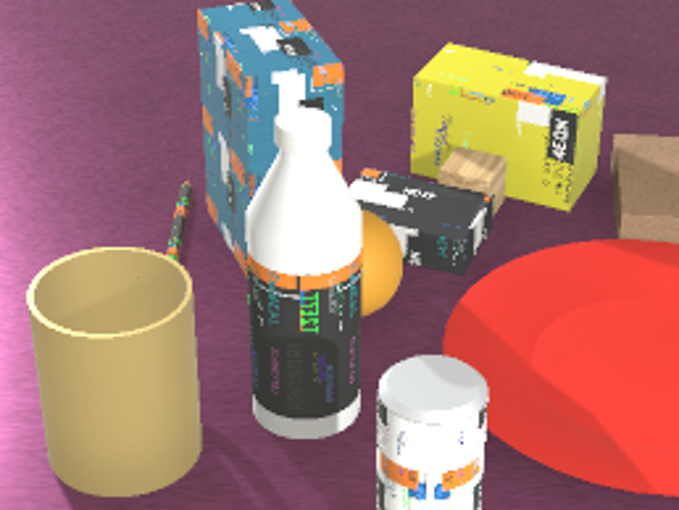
Measured in 3D, the distance from the plate near (661, 366) to the can near (430, 482) is twenty-eight centimetres.
The box near (427, 216) has a depth from the camera of one hundred nine centimetres.
In terms of distance to the camera, between the plate near (661, 366) and the can near (430, 482) the larger belongs to the plate.
Measured from the camera, point (190, 463) is ninety-two centimetres away.
